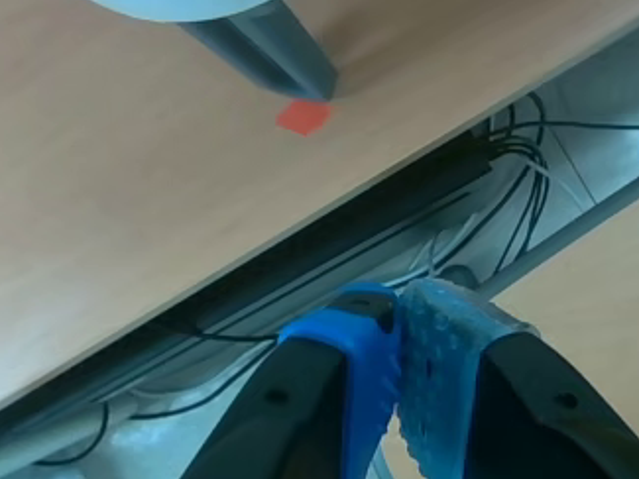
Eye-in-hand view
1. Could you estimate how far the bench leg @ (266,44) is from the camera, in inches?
The depth is 11.7 in.
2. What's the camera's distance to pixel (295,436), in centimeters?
Estimated at 8.5 cm.
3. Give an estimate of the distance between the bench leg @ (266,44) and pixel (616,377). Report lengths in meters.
About 0.229 m apart.
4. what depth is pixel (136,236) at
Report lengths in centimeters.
Depth: 44.3 cm.
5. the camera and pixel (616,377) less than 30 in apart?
yes
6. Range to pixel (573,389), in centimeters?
About 9.5 cm from the camera.
